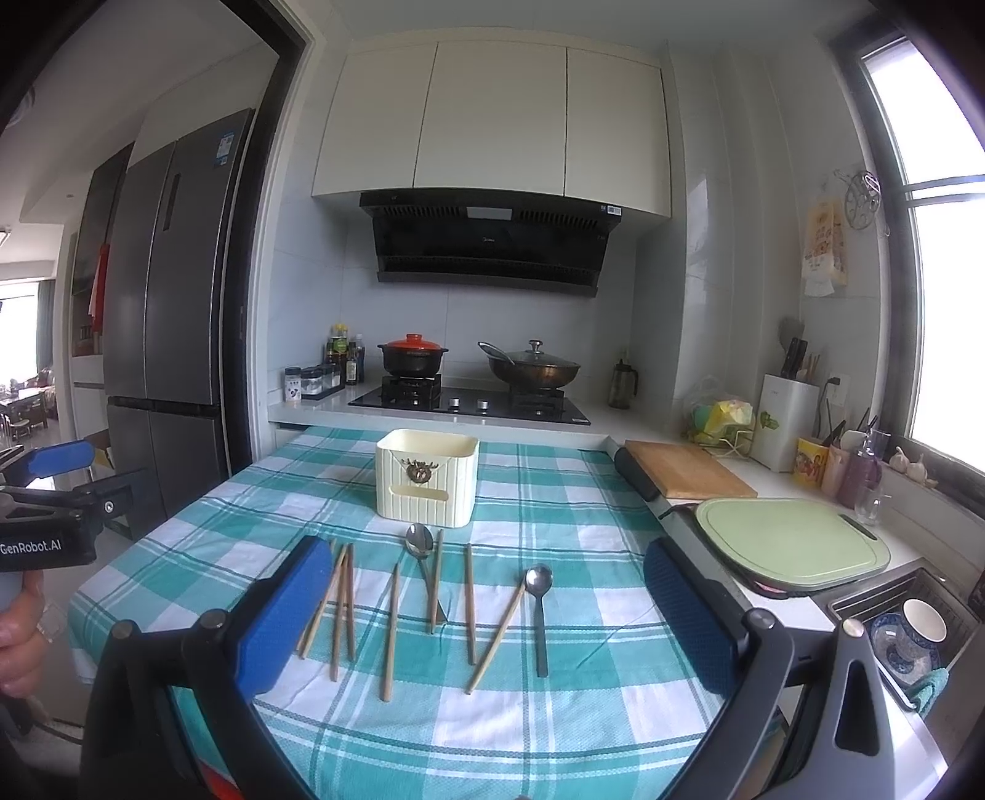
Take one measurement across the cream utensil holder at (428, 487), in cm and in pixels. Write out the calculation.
Actual span ≈ 16.8 cm
Opposite edges: (375, 474), (476, 484)
Apparent span = √((476 - 375)² + (484 - 474)²) = 101 px
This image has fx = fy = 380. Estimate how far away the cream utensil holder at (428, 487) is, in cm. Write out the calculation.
Distance = focal length × actual span / apparent span = 380 × 16.8 / 101 = 63.2 cm
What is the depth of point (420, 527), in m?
0.558
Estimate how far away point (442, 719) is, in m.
0.262
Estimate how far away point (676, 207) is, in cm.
101.2
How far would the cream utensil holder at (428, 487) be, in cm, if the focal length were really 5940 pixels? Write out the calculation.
Distance = focal length × actual span / apparent span = 5940 × 16.8 / 101 = 988.0 cm
